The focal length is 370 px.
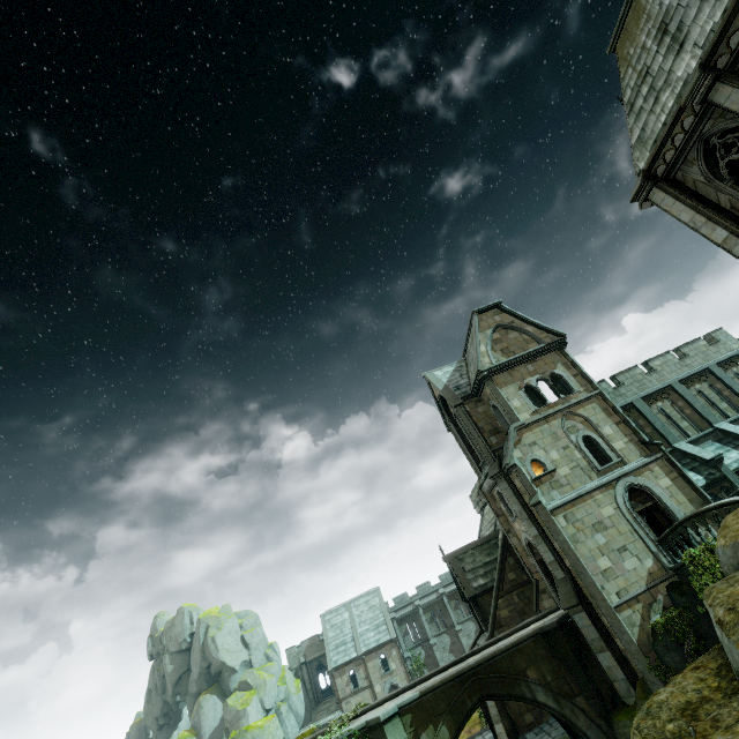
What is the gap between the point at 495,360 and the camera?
24609 mm

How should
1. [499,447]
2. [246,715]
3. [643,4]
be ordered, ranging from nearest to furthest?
[643,4] → [499,447] → [246,715]

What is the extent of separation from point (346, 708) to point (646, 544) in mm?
41353

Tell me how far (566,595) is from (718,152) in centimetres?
1983

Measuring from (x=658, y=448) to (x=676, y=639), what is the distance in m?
9.01

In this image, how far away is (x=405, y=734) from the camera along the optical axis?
658 inches

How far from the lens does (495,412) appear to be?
80.2ft

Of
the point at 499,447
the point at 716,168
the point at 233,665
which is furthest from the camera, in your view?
the point at 233,665

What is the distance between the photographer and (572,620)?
728 inches

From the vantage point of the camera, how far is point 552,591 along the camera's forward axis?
21609 millimetres

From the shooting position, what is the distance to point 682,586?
1642 centimetres

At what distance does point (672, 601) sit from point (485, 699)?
957 cm

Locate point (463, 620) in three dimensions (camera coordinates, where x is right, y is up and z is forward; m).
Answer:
(12.46, -33.26, 48.94)

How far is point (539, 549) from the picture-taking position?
20328 mm

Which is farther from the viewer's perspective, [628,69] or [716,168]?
[628,69]

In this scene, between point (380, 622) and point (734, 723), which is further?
point (380, 622)

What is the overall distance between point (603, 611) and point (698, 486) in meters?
8.26

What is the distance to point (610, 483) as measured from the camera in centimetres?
1956

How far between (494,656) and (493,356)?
1648 centimetres

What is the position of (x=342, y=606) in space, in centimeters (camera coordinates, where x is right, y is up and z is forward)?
(-370, -3235, 5038)

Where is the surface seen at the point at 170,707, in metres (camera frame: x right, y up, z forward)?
(-29.61, -50.22, 54.94)

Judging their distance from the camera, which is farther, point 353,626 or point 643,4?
point 353,626

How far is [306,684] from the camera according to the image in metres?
46.7
